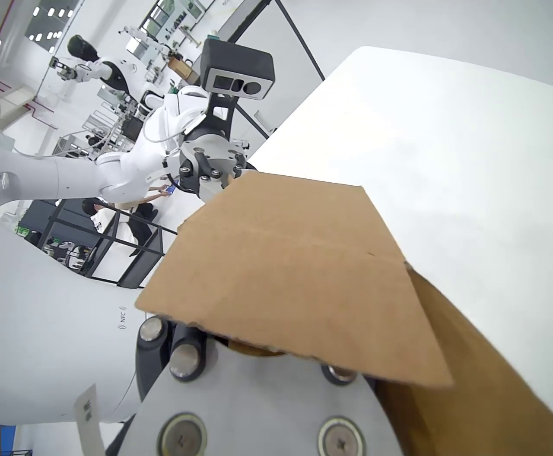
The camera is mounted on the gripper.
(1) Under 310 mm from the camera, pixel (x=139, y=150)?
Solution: No.
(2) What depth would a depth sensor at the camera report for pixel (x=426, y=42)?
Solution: 1259 mm.
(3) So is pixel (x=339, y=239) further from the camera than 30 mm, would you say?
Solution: Yes.
